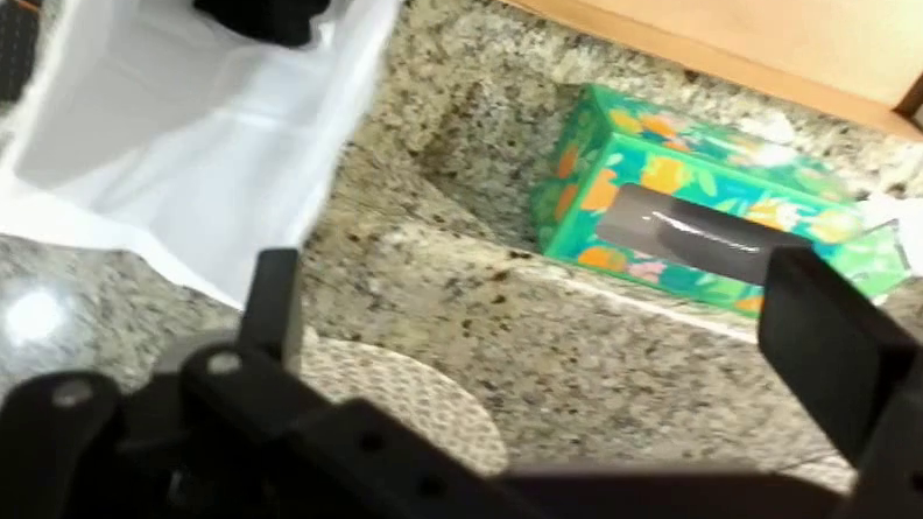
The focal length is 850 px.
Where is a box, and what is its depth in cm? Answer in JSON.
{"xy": [649, 166], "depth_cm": 64.3}
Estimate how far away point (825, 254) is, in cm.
68.9
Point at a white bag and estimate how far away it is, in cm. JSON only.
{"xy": [178, 125], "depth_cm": 50.4}
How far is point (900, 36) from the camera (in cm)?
68.6
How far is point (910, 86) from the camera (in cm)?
71.1
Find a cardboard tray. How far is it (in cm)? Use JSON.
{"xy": [846, 49], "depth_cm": 69.2}
